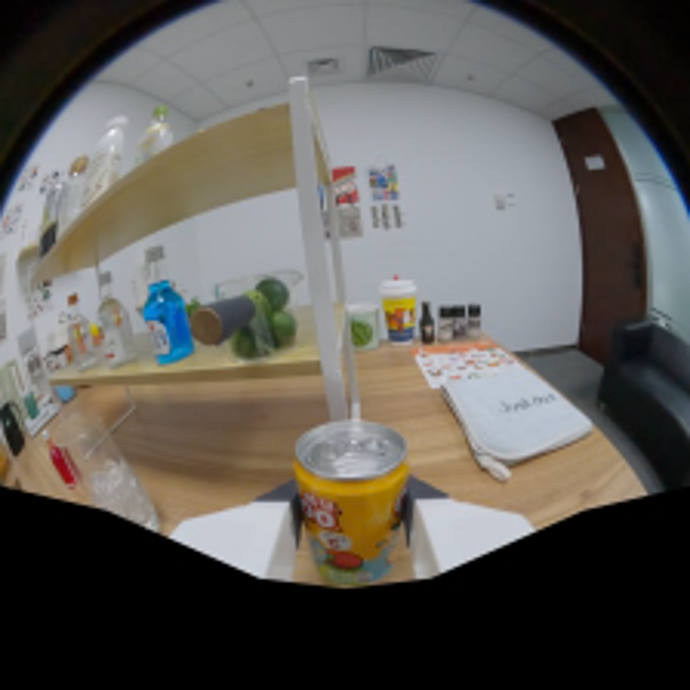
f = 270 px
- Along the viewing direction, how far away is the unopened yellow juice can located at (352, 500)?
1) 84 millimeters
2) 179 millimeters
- 1
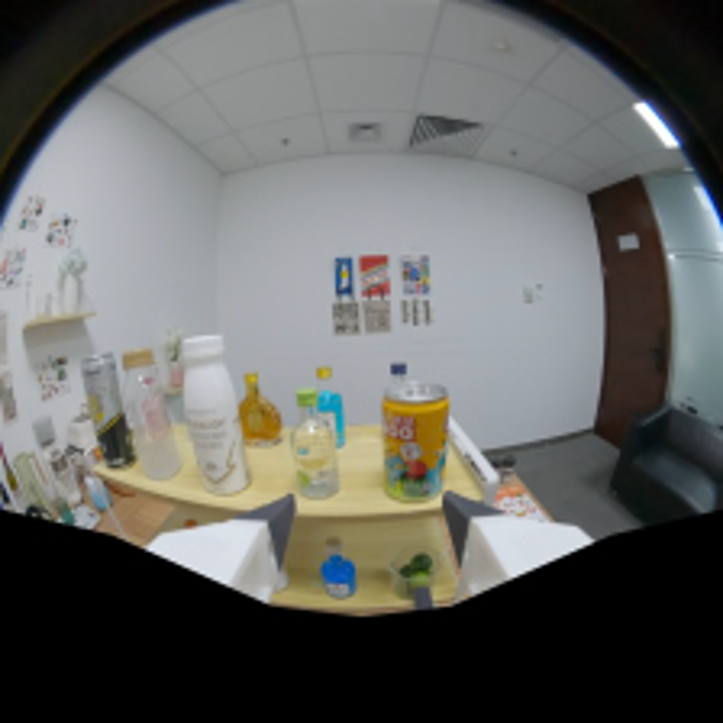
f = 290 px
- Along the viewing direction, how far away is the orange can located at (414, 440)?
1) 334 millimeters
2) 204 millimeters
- 2
